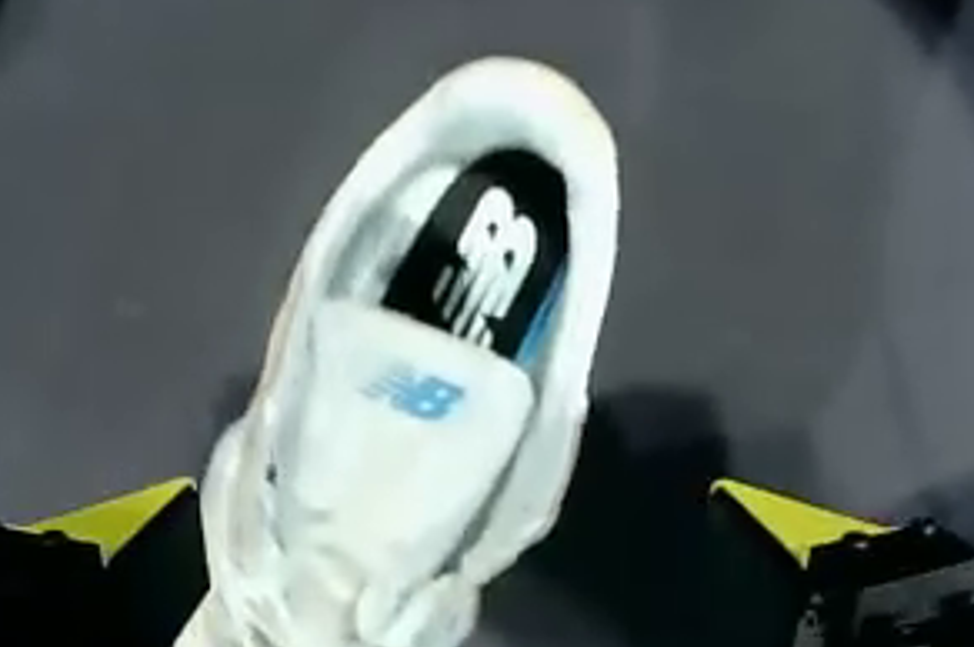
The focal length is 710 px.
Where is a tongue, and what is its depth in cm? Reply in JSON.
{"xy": [415, 411], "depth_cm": 18.5}
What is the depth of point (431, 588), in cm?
18.6
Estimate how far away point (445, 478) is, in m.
0.183
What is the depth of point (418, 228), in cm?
22.2
